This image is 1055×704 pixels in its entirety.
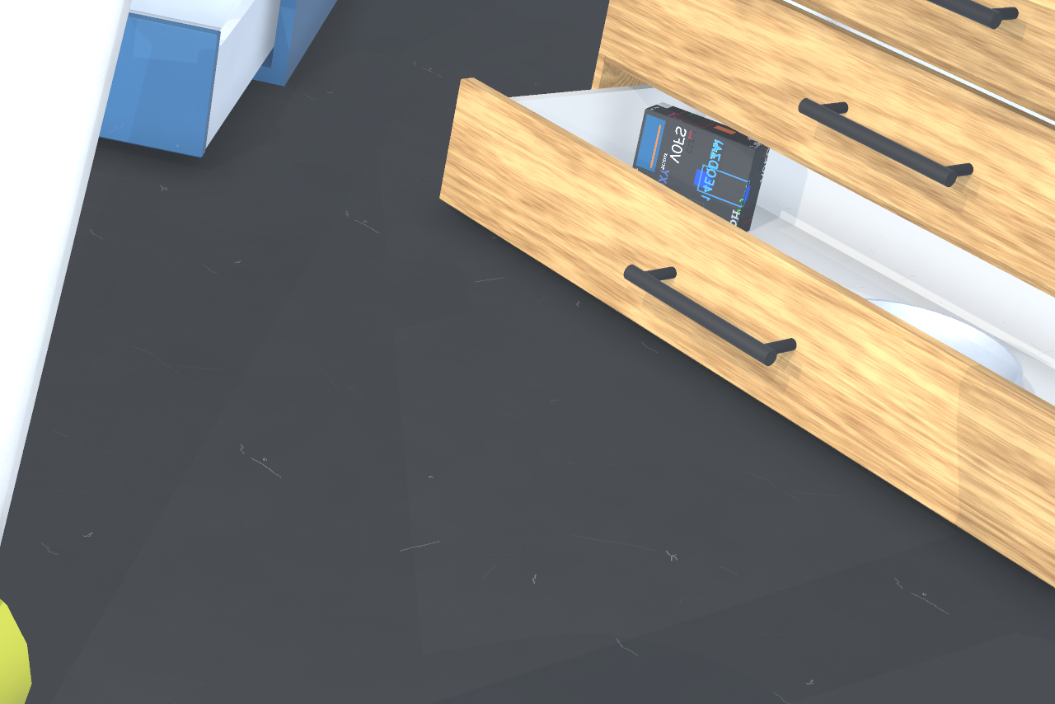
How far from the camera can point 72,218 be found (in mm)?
676

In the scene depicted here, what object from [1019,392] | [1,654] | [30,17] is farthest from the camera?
[1019,392]

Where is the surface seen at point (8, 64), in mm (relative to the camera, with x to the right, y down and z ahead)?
(-149, -83, 630)

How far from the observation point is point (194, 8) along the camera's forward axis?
1863 millimetres

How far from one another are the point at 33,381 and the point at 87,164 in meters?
0.08

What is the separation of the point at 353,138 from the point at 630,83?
223 mm

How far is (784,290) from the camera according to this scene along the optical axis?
1375mm

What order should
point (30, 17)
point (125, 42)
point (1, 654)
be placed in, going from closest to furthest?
1. point (30, 17)
2. point (1, 654)
3. point (125, 42)

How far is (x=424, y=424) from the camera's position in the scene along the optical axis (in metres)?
1.31

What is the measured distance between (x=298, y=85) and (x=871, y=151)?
0.55m

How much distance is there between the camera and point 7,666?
77.8 centimetres

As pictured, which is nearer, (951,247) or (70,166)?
(70,166)

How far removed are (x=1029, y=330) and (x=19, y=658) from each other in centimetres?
94.7

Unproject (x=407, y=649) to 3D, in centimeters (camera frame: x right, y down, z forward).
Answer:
(-6.0, 14.8, 108.7)

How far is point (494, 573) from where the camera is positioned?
1.17 m

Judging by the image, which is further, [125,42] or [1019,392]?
[125,42]

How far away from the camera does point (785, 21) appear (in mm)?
1519

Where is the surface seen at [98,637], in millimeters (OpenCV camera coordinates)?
(-205, 137, 1047)

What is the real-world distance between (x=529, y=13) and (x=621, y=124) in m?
0.47

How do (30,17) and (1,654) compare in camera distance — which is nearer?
(30,17)

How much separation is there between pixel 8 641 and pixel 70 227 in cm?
18.0

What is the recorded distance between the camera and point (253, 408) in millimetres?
1288

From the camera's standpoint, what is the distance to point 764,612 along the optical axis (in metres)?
1.19
